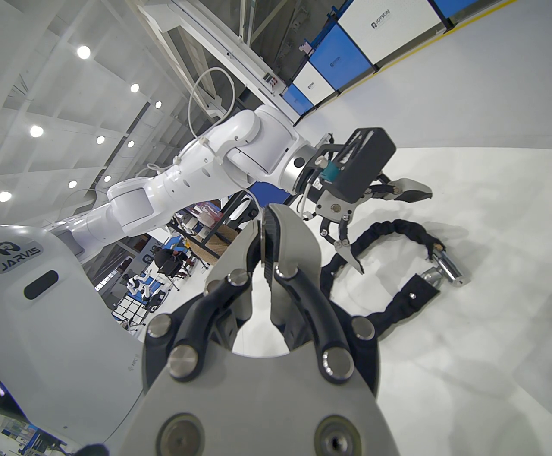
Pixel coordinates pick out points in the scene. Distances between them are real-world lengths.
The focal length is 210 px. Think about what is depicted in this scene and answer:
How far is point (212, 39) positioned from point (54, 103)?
3.194 meters

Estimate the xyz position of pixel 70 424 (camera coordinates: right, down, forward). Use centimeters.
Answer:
(-32.4, 34.1, 29.3)

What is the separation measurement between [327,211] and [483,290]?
200mm

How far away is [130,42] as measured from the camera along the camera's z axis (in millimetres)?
3708

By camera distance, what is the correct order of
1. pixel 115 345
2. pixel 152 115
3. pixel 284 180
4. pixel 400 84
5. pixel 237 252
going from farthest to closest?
pixel 152 115
pixel 400 84
pixel 115 345
pixel 284 180
pixel 237 252

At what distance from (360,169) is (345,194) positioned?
2.5 centimetres

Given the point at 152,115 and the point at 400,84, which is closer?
the point at 400,84

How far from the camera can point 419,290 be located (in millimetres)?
255

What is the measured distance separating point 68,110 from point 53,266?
502.8 cm

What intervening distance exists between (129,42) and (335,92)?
4373 mm

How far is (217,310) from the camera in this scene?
0.243 ft

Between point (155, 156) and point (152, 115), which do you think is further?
point (155, 156)

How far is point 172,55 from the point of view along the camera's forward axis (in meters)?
4.498

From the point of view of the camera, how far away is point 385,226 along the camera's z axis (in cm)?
36.0

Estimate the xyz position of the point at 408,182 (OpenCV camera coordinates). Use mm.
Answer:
(172, -46, 242)

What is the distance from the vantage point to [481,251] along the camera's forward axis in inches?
9.20

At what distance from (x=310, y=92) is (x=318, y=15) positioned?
61.35 inches

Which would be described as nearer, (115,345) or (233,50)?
(115,345)

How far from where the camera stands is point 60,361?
30.2 centimetres

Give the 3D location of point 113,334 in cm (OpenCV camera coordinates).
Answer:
(-31.6, 23.6, 40.9)

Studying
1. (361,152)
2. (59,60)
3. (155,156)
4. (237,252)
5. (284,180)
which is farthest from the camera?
(155,156)

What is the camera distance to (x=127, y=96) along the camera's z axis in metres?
4.565

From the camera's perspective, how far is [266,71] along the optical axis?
16.054 feet
